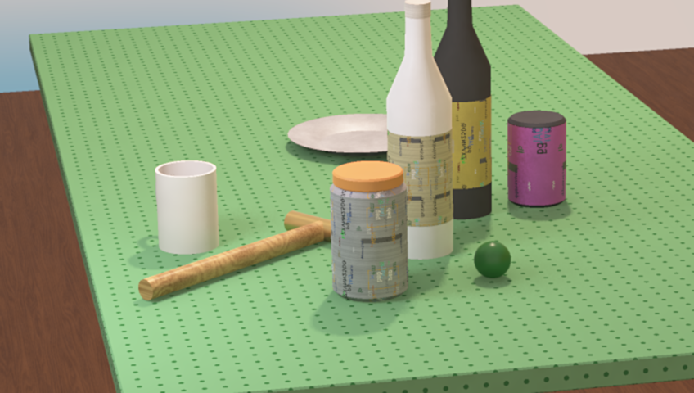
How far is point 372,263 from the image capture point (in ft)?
8.552

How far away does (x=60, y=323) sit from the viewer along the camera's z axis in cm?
530.9

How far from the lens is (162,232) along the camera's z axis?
281.7cm

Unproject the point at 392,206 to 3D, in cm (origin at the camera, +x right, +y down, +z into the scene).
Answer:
(5.0, 1.1, 259.7)

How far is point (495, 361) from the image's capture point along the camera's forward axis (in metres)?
2.437

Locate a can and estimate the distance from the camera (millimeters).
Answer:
(537, 159), 2936 millimeters

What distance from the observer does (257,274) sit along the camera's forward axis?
2.728 meters

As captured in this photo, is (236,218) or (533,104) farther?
(533,104)

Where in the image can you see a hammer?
(241, 256)

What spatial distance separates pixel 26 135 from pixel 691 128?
1943 mm

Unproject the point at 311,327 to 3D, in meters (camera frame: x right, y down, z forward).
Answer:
(-0.039, 0.142, 2.551)

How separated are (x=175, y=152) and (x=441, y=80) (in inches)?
24.58

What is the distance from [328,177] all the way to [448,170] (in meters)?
0.385

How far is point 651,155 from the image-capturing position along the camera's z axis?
3178 millimetres

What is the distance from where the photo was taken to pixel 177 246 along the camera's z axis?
110.54 inches

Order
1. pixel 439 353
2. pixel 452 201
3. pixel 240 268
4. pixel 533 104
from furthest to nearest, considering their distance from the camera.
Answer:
pixel 533 104 → pixel 452 201 → pixel 240 268 → pixel 439 353

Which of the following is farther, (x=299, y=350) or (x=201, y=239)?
(x=201, y=239)

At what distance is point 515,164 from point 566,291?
34.0 centimetres

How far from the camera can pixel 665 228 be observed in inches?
112.81
